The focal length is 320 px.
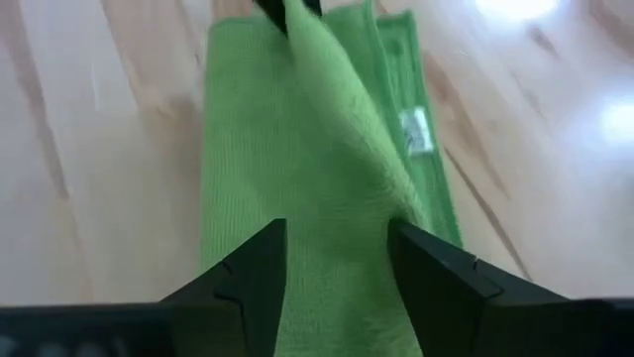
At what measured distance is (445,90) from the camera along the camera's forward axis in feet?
0.550

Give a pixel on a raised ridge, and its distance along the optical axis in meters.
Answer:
[337,109], 0.113 meters

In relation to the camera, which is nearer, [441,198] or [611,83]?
[441,198]

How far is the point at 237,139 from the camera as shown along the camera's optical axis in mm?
138

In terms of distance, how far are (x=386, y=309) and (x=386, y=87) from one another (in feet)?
0.295

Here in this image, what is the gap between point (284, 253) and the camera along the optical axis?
0.093 m

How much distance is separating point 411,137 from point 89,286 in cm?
15.7

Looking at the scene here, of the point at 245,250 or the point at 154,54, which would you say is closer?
the point at 245,250

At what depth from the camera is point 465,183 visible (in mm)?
153

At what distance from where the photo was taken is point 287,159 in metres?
0.135

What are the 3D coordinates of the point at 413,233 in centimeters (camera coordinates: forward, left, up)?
(9.1, -2.8, -1.6)

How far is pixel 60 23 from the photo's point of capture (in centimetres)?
18.3

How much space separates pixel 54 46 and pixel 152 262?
0.138 meters

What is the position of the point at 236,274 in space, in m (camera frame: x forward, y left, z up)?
(0.066, 0.016, -0.020)

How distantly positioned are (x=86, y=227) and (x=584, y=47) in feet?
0.894

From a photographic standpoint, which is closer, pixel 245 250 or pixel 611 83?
pixel 245 250

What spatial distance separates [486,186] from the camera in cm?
15.2

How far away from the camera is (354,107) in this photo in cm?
11.3
